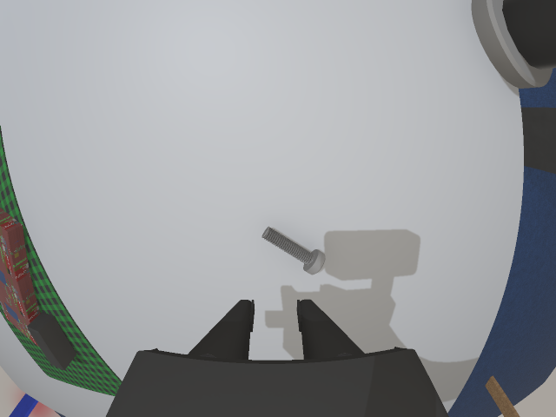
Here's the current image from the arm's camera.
Operator: how much sideways and how much vertical for the gripper to target the bolt at pixel column 296, row 251
(Unit: mm)
Robot: 12 mm to the right; 5 mm up
Operator: how much to move the arm left or right and up or down so it lines up with the box at pixel column 16, row 276
(Unit: mm)
Robot: 270 mm to the left; 40 mm down
Operator: How far in front of the tool tip does the block at pixel column 52, row 340 sit along the approach axis, ignoring sideways offset, in mm?
Robot: 31 mm
Operator: So is the block at pixel column 52, row 340 left of the fingers, or right of them?
Robot: Left
Operator: how much do we shift the wrist sideways to center the fingers on the point at column 166, row 226
(Unit: mm)
Robot: 71 mm to the left
